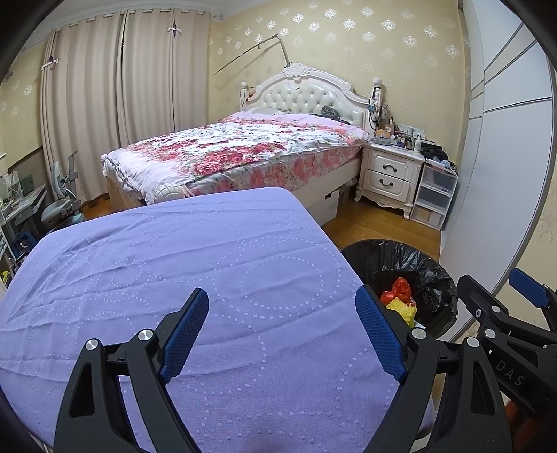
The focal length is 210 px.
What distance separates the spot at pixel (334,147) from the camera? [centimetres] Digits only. 123.3
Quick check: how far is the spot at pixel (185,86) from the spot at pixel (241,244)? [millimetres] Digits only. 3160
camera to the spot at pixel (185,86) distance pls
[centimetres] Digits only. 227.0
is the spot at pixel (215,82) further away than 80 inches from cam yes
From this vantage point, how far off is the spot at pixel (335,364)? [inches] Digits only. 6.6
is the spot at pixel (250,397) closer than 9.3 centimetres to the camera no
